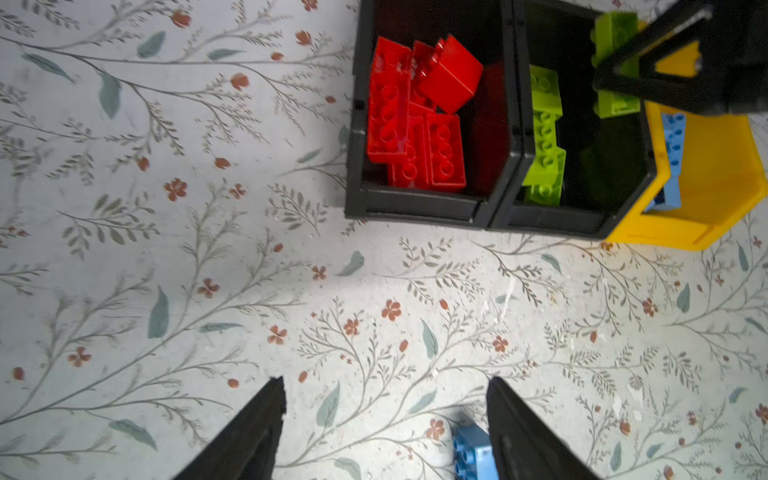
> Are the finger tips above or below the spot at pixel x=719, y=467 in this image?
Above.
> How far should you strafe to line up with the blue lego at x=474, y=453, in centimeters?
6.5 to the right
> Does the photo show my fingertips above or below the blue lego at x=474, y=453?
Above.
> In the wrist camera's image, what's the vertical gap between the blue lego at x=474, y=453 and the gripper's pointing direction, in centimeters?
12.7 down
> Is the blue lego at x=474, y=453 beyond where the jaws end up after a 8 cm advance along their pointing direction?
Nope.
